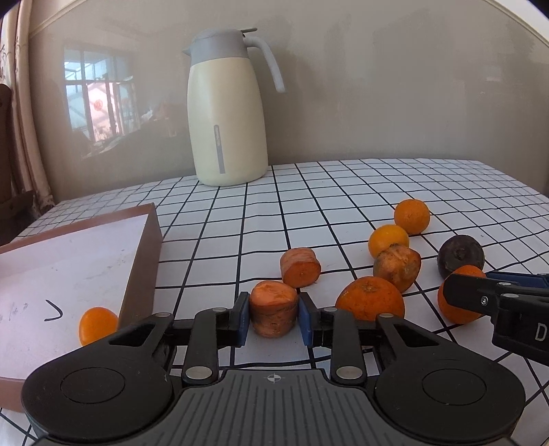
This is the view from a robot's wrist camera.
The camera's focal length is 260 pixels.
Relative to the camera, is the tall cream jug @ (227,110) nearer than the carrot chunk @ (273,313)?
No

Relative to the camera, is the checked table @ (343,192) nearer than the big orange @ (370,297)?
No

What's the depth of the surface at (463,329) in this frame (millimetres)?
It's roughly 131 millimetres from the lens.

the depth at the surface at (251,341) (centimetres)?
Estimated at 15.0 centimetres.

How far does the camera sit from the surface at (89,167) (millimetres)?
508 millimetres from the camera.

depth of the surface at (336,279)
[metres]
0.196 metres or so.

